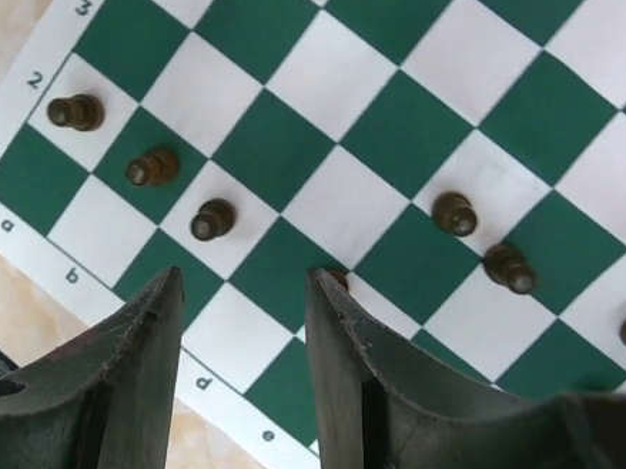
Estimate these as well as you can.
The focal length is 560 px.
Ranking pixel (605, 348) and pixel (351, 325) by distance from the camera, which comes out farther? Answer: Pixel (605, 348)
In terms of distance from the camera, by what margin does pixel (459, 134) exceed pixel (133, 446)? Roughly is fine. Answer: 13 centimeters
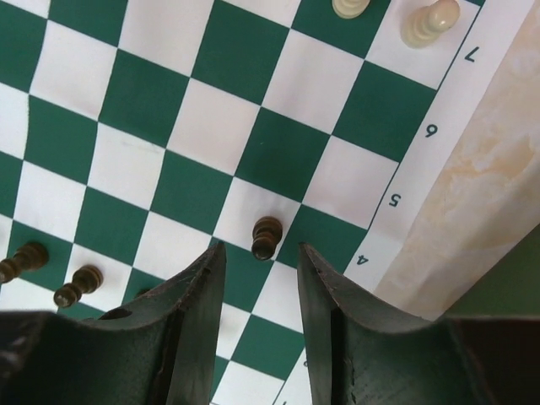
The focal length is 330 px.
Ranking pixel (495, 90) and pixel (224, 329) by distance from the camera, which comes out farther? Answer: Pixel (224, 329)
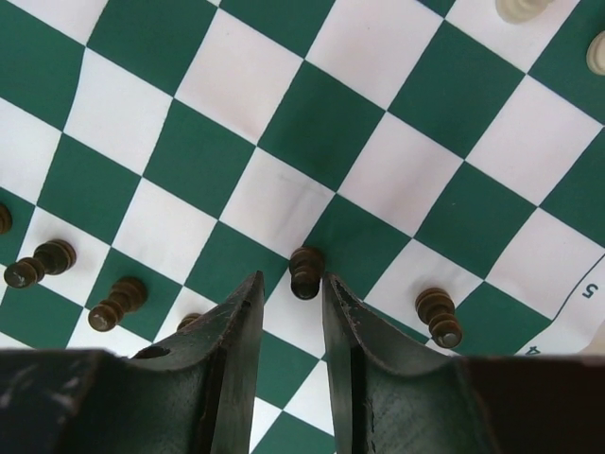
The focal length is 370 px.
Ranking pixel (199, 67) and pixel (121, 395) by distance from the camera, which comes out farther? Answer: Pixel (199, 67)
